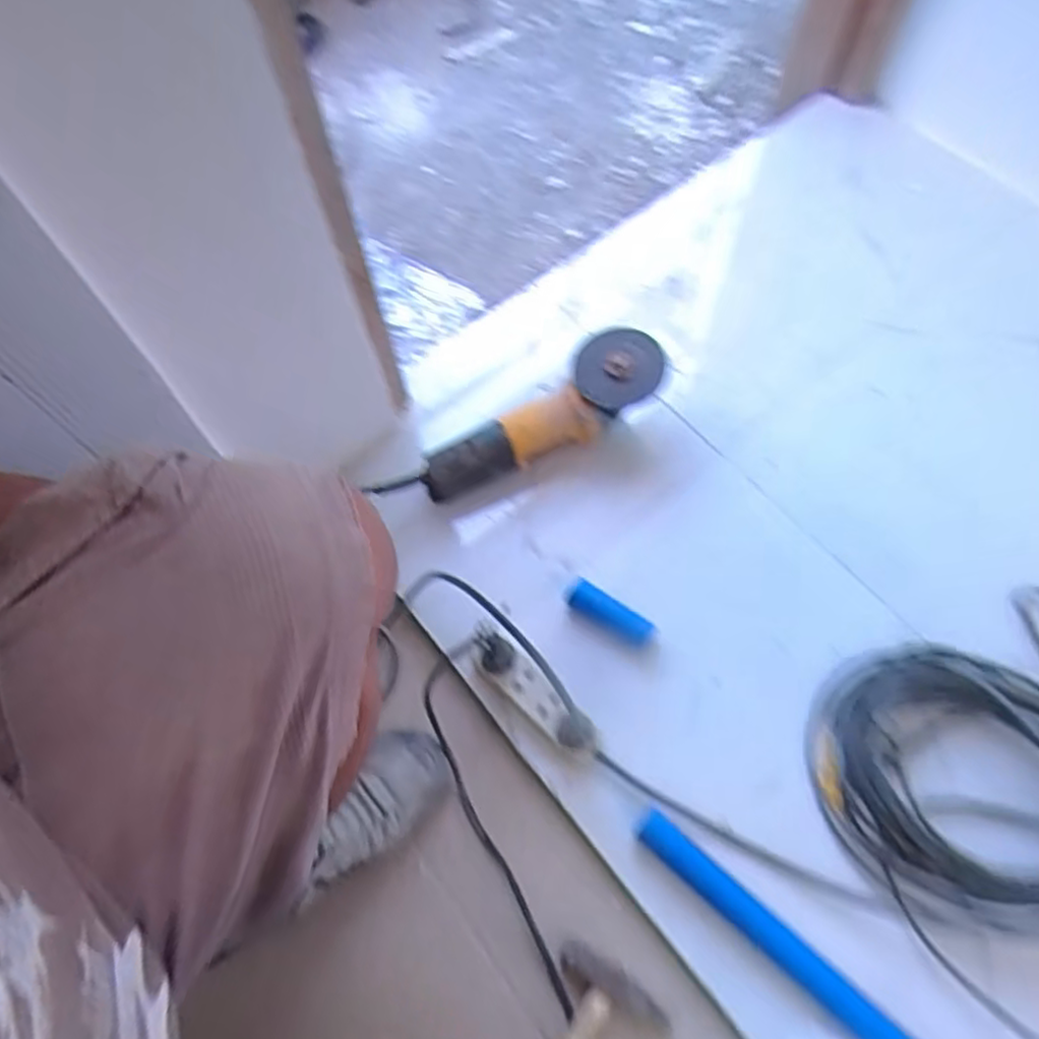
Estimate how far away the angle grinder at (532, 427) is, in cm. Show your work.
Opposite edges: (380, 496), (632, 327)
Real span ≈ 33.3 cm
Span in pixels = √((632 - 380)² + (496 - 327)²) = 303 px
Focal length ≈ 720 px
Distance = focal length × real span / span in pixels = 720 × 33.3 / 303 = 79.1 cm
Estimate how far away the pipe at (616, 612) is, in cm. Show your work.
Opposite edges: (568, 589), (651, 641)
Real span ≈ 10.1 cm
Span in pixels = √((651 - 568)² + (641 - 589)²) = 98 px
Distance = focal length × real span / span in pixels = 720 × 10.1 / 98 = 74.2 cm
